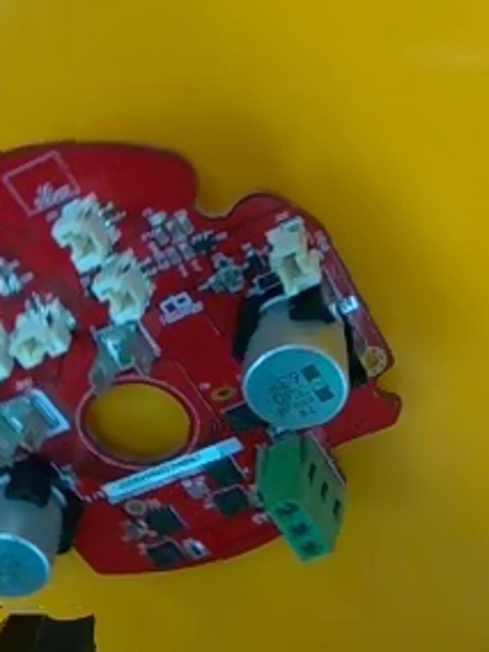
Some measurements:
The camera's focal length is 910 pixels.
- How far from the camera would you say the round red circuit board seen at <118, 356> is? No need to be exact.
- 15 cm
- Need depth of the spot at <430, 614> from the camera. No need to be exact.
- 18 cm
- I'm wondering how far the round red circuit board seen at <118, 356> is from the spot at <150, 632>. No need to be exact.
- 7 cm
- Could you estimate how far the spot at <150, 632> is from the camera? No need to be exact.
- 20 cm
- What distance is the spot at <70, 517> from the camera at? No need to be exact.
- 17 cm
